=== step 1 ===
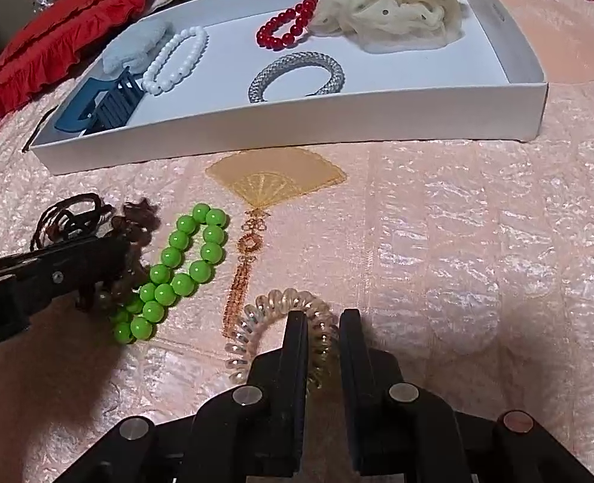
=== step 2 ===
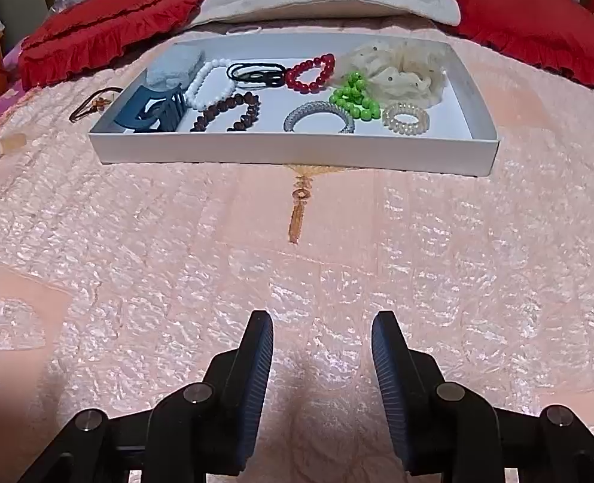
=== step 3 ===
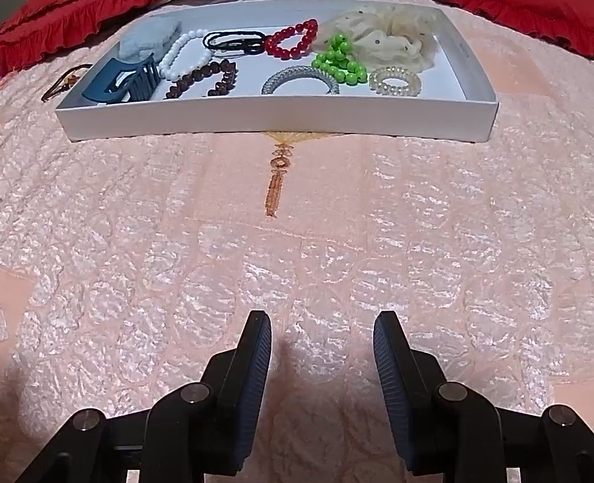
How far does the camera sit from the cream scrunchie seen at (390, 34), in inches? 11.7 inches
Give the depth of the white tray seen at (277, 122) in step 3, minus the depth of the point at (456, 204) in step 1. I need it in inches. 3.7 inches
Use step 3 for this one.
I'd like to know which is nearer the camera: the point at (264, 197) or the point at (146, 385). the point at (146, 385)
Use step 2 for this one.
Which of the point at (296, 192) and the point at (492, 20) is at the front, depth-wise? the point at (296, 192)
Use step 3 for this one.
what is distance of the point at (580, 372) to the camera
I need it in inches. 5.1 inches
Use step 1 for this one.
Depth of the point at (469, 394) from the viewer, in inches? 4.1 inches
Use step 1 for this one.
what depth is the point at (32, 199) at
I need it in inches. 9.5 inches
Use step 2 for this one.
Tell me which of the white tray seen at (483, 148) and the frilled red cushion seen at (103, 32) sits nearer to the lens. the white tray
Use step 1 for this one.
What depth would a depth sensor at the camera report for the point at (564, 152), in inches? 5.6 inches
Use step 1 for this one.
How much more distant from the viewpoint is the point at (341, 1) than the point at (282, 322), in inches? 3.2 inches
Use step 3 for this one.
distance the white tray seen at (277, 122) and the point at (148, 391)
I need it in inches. 7.2 inches
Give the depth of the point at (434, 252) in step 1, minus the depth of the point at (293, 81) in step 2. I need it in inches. -8.3 inches
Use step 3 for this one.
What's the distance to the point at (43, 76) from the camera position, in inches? 14.7 inches
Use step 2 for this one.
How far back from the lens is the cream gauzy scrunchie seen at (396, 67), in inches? 12.8 inches
